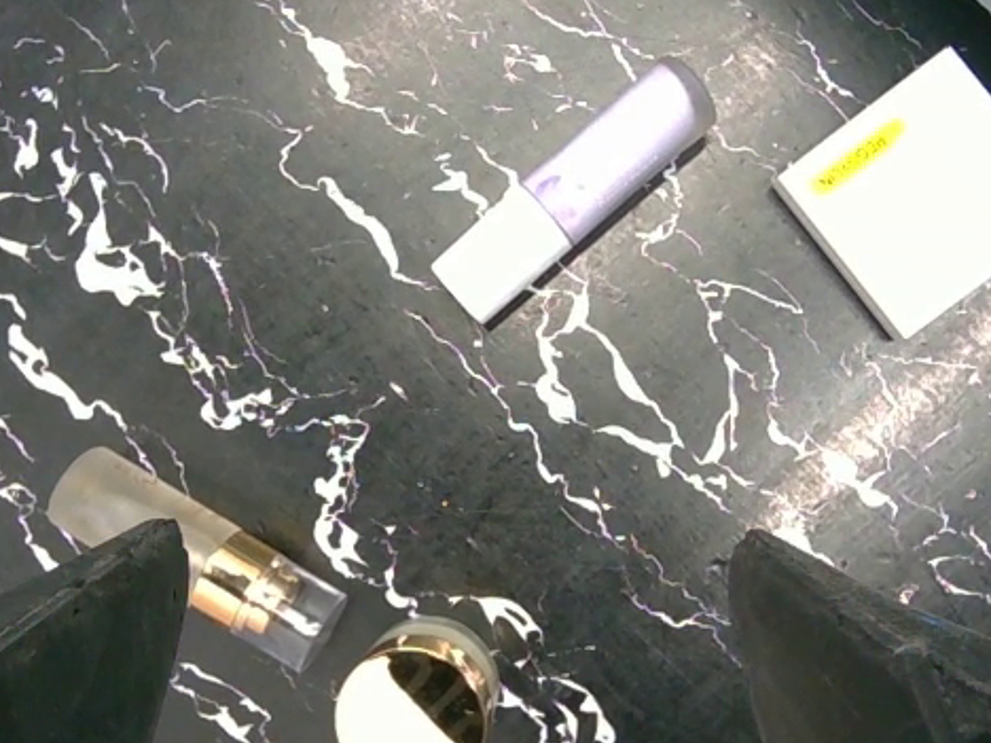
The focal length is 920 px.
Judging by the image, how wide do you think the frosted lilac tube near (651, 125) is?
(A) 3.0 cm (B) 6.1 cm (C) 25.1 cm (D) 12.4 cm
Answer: (A) 3.0 cm
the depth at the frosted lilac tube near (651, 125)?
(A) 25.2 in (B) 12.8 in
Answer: (B) 12.8 in
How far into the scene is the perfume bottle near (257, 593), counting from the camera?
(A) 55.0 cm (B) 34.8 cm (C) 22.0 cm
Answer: (B) 34.8 cm
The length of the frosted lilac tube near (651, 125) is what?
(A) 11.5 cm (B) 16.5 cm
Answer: (A) 11.5 cm
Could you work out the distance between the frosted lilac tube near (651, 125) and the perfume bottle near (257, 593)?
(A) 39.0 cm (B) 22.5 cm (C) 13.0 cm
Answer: (B) 22.5 cm
